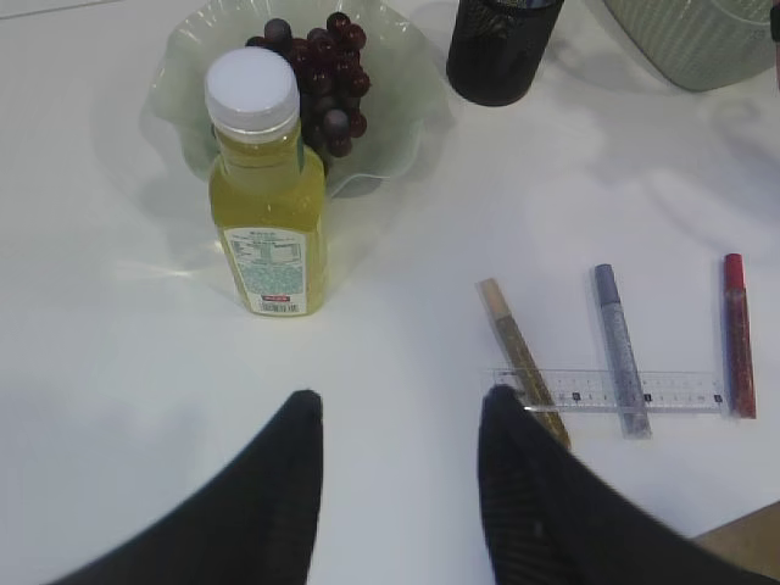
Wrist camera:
Before I do anything, I need to know how wide the bottle at x=266, y=185 is. A rough figure will do. Reply in plain English. Answer: Approximately 60 mm.
The white cap at x=252, y=102 width? A rough figure will do. Reply in plain English. Answer: Around 39 mm across.
Let me know the depth of the grape at x=336, y=127. A rough figure will do. Reply in plain English. Answer: 432 mm, roughly.
